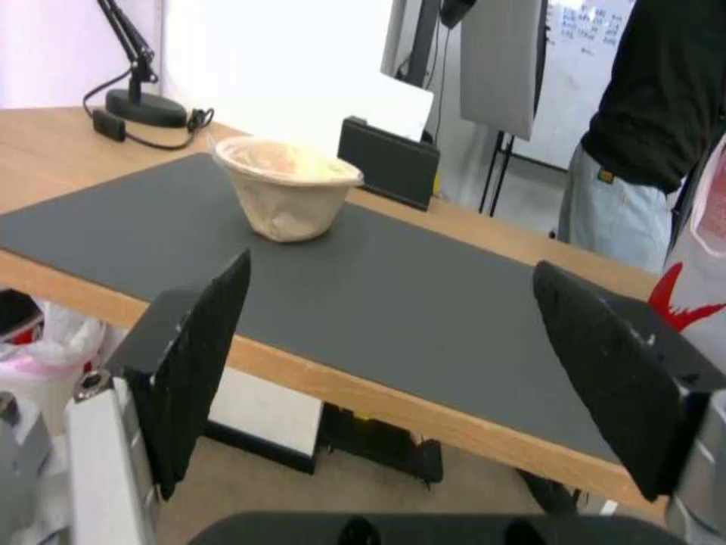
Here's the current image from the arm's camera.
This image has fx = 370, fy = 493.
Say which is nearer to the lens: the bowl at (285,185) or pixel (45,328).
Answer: bowl at (285,185)
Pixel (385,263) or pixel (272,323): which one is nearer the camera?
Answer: pixel (272,323)
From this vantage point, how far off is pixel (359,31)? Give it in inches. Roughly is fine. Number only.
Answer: 32
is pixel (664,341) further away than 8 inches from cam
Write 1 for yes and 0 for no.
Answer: 0
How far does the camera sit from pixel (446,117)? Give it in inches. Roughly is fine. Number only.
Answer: 122
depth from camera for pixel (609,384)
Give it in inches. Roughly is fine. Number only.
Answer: 4
